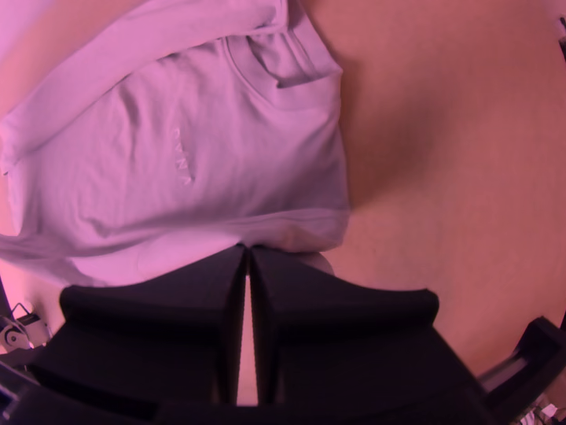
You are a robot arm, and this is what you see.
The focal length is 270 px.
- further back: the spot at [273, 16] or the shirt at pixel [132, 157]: The shirt at pixel [132, 157]
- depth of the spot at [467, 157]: 0.191 metres
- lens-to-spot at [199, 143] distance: 0.236 metres
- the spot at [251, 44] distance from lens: 0.208 metres
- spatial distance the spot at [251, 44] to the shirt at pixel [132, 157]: 0.172 metres
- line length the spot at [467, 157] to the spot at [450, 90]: 0.059 metres
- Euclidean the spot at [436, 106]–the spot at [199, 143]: 0.217 metres
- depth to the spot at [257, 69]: 0.210 metres
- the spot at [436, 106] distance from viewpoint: 0.190 metres
